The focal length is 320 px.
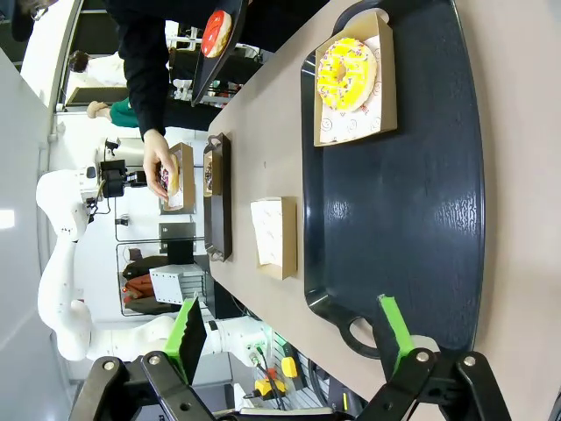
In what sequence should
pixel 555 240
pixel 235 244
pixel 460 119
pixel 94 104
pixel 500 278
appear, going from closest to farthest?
pixel 555 240 < pixel 500 278 < pixel 460 119 < pixel 235 244 < pixel 94 104

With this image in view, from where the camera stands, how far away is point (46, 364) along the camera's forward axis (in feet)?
9.420

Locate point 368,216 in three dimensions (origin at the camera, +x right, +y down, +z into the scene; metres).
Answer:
(0.105, -0.002, 0.375)

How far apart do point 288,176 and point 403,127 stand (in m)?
0.287

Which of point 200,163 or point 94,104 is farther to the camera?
point 200,163

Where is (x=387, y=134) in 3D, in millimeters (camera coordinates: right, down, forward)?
(119, -94, 339)

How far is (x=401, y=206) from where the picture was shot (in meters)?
0.324

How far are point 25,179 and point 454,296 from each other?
406.3 centimetres

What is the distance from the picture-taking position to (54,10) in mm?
2670

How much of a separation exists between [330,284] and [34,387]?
3.851 metres

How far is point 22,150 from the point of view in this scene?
2657 mm

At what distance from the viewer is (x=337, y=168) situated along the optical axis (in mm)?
431

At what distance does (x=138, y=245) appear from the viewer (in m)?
3.907

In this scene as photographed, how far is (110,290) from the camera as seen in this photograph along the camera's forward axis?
377.7 centimetres

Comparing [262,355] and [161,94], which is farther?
[262,355]

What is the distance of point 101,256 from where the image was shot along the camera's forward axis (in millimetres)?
3749

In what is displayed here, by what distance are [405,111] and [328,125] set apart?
11.8 cm

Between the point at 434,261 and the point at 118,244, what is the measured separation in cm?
421.6

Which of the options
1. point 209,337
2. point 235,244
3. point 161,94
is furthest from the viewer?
point 209,337

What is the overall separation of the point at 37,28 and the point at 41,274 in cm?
307.9

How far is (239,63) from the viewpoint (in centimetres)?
234.4

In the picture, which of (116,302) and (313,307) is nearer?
(313,307)

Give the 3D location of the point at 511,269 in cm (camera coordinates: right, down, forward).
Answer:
(19.0, 4.3, 21.2)
